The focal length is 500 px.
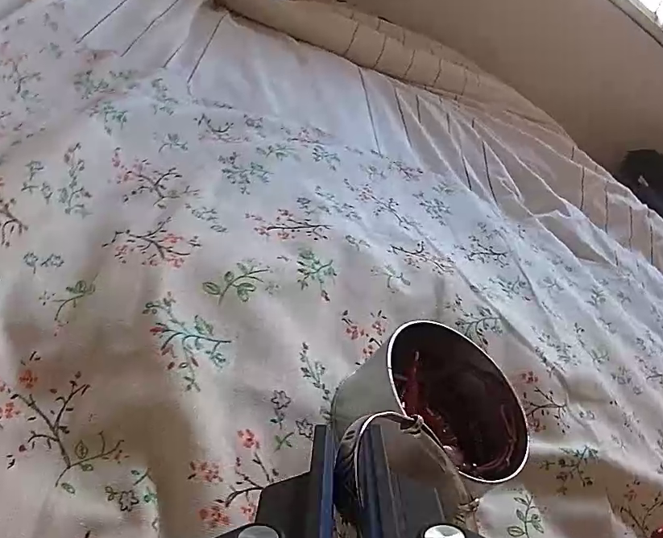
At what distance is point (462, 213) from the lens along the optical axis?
1.726ft

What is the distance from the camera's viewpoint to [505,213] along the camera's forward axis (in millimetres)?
631

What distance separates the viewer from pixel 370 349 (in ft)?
0.981

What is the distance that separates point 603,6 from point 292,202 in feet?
3.402

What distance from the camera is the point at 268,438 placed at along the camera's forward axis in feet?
0.693

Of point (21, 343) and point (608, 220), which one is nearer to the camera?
point (21, 343)

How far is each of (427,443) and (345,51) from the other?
75.4cm

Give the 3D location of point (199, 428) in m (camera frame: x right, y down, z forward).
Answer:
(-0.054, 0.064, 0.189)

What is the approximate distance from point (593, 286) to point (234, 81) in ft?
1.614

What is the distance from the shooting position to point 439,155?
0.673 m

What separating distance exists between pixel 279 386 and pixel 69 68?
0.408 m

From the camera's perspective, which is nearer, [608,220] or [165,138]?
[165,138]

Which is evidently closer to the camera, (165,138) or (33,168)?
(33,168)

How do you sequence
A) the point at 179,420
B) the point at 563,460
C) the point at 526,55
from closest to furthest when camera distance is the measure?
the point at 179,420
the point at 563,460
the point at 526,55

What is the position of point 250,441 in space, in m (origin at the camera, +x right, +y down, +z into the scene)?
(-0.035, 0.073, 0.201)

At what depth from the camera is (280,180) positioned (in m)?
0.407

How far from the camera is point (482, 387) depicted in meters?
0.279

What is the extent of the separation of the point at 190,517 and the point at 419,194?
43.2 centimetres

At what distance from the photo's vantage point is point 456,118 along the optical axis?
0.763 m

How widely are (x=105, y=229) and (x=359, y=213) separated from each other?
0.714 ft

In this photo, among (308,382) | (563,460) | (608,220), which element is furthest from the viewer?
(608,220)

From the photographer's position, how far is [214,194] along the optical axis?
35.1cm

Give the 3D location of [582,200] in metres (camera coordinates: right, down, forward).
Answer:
(0.428, -0.125, 0.773)
